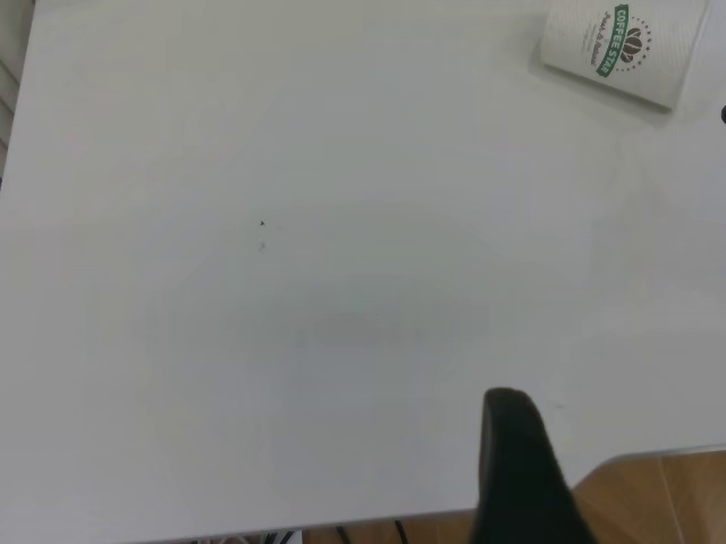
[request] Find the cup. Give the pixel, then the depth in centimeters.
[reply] 623,47, 55.0 cm
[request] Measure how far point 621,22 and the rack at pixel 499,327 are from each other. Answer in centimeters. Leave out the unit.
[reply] no rack in view
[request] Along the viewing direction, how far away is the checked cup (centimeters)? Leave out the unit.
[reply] not in the image
